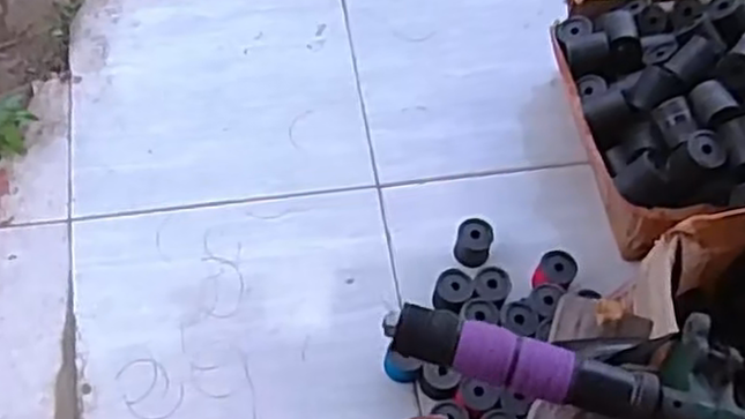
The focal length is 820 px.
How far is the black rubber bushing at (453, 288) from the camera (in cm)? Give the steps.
Edge pixels: (459, 269), (448, 310)
True size ~ 5.2 cm
Size in the image = sqrt((459 - 448)**2 + (310 - 269)**2) = 42 px
Distance from the camera = focal length * true size / size in the image = 820 * 5.2 / 42 = 101.5 cm
